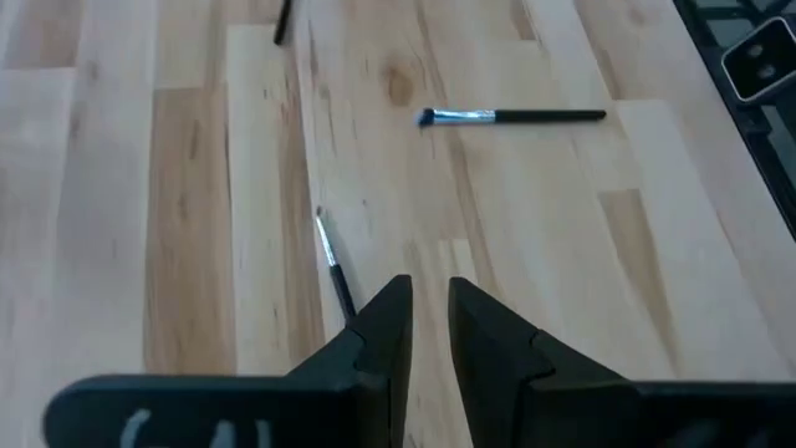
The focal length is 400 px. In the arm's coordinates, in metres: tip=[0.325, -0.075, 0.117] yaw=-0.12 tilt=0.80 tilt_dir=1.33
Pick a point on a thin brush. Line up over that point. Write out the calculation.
Thin brush: at (333, 264)
Spot straight below the gripper: (395, 355)
Gap right in the image ≈ -0.034 m
Gap up in the image ≈ 0.046 m
Image right, in the arm's axes = (cos(yaw), sin(yaw)) = (cos(-0.12), sin(-0.12)) = (0.993, -0.120)
Image up, in the arm's axes = (-sin(yaw), cos(yaw)) = (0.120, 0.993)
Move = gap right × image right + gap up × image up = -0.034 × (0.993, -0.120) + 0.046 × (0.120, 0.993) = (-0.028, 0.050) m
New position = tip + move = (0.325, -0.075) + (-0.028, 0.050) = (0.297, -0.025) m
Distance to move = √((-0.028)² + 0.050²) = 0.057 m
Lined up to begin with (within 0.02 m)? 0.057 ≥ 0.02, so no
